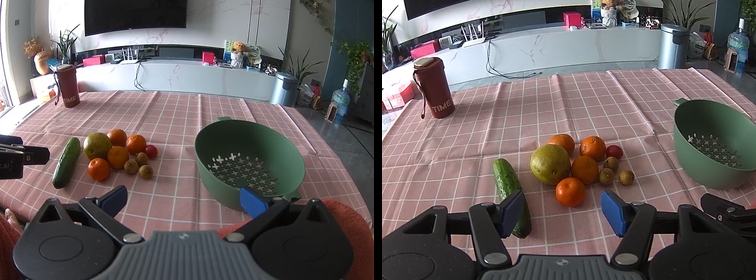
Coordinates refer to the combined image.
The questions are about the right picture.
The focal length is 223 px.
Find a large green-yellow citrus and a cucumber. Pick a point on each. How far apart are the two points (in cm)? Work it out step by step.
Large green-yellow citrus: at (550, 164), depth: about 32.3 cm
Cucumber: at (507, 177), depth: about 33.0 cm
Difference across the image: about 7.0 cm
Depth difference = 33.0 - 32.3 = 0.7 cm
Straight-line distance = sqrt(difference across the image^2 + depth difference^2) = sqrt(7.0^2 + 0.7^2) = 7.0 cm
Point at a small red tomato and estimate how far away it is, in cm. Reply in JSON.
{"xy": [613, 151], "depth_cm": 38.2}
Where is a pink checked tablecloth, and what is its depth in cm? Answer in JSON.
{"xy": [507, 121], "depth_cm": 51.6}
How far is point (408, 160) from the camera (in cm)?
42.7
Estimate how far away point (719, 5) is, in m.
1.735
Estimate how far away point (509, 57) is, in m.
1.719
